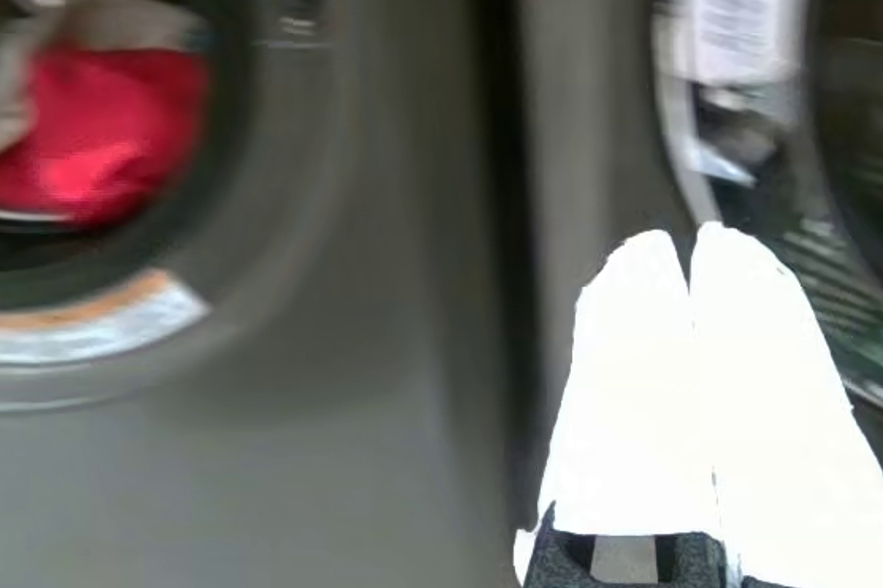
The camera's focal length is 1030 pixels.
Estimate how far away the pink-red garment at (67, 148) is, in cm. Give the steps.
True size ≈ 11.4 cm
Opposite edges: (54, 213), (88, 52)
Size in the image = √((88 − 54)² + (213 − 52)²) = 165 px
Depth = focal length × true size / size in the image = 1030 × 11.4 / 165 = 71.2 cm
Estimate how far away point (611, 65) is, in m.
0.505
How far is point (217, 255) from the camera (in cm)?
64.4
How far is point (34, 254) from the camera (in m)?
0.688
